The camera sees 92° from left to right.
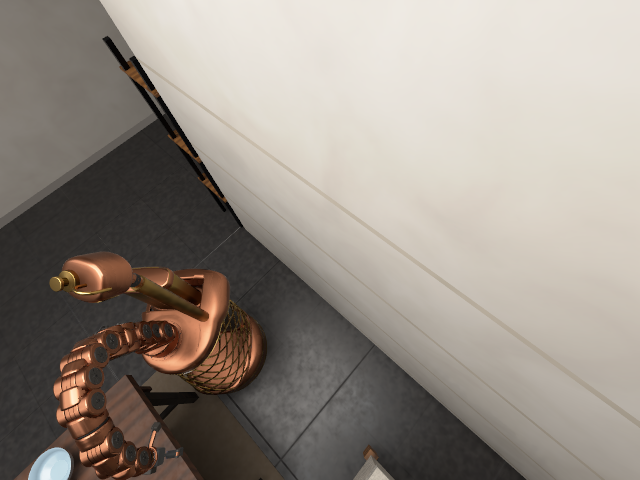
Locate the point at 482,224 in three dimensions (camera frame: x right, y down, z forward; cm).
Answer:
(28.4, -2.7, 53.8)

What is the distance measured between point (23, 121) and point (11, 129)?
115mm

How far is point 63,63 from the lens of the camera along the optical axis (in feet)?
8.800

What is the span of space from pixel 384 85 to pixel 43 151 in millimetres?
3756

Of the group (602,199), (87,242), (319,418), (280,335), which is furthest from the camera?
(87,242)

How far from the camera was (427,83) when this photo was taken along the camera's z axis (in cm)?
41.8

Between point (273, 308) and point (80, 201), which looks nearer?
point (273, 308)

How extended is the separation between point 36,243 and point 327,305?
2767 mm

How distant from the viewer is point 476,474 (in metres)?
1.848

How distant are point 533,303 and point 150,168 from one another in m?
3.438

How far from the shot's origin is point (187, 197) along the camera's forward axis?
9.653 ft

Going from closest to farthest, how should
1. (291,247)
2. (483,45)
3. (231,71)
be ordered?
(483,45)
(231,71)
(291,247)

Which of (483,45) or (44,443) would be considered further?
(44,443)

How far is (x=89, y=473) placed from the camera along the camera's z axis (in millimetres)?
1329

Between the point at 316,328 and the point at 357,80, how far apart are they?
2022 mm

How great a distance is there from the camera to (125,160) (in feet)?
10.573

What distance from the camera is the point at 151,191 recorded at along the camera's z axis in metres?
3.011

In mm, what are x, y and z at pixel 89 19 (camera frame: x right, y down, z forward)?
(-1973, -1888, 2637)

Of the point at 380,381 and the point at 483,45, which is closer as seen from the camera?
the point at 483,45

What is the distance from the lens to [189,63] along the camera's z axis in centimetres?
95.6

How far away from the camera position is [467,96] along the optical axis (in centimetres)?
39.1

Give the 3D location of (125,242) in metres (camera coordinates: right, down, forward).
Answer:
(-1.754, 0.023, 2.777)

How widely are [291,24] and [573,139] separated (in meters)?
0.453
